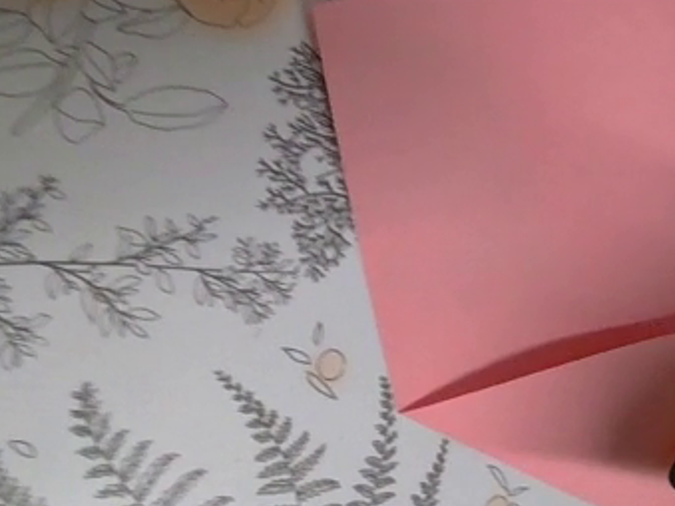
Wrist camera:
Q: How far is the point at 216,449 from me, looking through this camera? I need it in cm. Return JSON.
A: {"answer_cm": 16.5}
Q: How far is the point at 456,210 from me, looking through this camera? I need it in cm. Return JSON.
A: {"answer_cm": 18.3}
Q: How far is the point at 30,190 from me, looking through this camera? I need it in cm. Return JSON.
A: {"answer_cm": 13.6}
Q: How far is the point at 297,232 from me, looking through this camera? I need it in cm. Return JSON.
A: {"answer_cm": 16.8}
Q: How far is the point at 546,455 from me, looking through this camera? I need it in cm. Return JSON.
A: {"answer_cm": 22.0}
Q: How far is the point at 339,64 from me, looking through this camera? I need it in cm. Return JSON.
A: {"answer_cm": 16.2}
